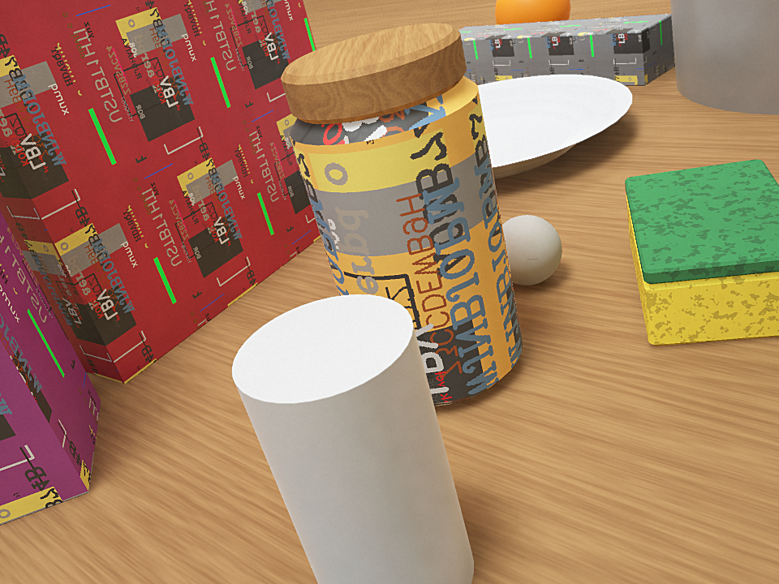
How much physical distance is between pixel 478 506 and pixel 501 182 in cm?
25.8

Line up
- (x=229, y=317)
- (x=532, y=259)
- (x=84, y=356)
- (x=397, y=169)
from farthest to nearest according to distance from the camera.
(x=229, y=317)
(x=84, y=356)
(x=532, y=259)
(x=397, y=169)

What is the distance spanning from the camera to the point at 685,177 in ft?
1.02

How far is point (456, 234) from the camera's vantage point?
23.4cm

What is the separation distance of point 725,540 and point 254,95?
29.7 cm

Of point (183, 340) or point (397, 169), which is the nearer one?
point (397, 169)

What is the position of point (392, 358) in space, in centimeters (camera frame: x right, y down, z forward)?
(0.1, 1.5, 15.9)

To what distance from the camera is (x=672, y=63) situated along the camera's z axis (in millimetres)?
557

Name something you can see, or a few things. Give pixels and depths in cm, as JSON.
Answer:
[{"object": "ball", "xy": [531, 249], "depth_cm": 31.0}, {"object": "sponge", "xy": [706, 252], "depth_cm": 25.5}]

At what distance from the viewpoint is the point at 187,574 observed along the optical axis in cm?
22.7

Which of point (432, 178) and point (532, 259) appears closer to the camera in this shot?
point (432, 178)

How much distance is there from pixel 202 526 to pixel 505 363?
11.9 cm

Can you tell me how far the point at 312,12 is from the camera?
1.38 m

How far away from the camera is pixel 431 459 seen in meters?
0.17

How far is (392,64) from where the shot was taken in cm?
20.9

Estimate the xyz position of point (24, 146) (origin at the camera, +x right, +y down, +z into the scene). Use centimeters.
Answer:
(-14.3, -5.7, 28.8)

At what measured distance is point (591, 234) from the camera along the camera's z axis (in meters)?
0.36
